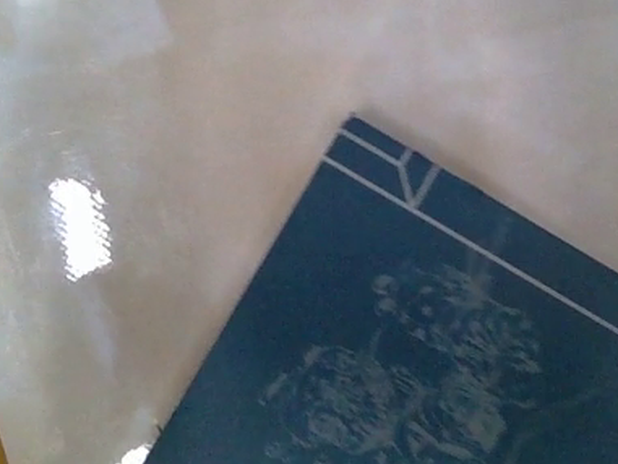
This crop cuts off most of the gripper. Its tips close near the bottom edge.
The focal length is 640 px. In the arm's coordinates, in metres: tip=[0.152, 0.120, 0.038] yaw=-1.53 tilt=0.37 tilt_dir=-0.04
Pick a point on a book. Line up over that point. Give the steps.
Book: at (458, 445)
Going straight down, the gripper lands at: (318, 403)
Offset right in the picture ≈ 0.026 m
Offset up in the picture ≈ -0.008 m
Picture right, in the arm's axes = (cos(yaw), sin(yaw)) = (cos(-1.53), sin(-1.53)) = (0.041, -0.999)
Picture up, in the arm's axes = (-sin(yaw), cos(yaw)) = (0.999, 0.041)
Move = offset right * picture right + offset up * picture up = 0.026 * (0.041, -0.999) + (-0.008) * (0.999, 0.041) = (-0.007, -0.026) m
Target = tip + move = (0.152, 0.120) + (-0.007, -0.026) = (0.145, 0.094) m
Length of the move = sqrt((-0.007)^2 + (-0.026)^2) = 0.027 m
Lined up to begin with (within 0.02 m)? 0.027 >= 0.02, so no
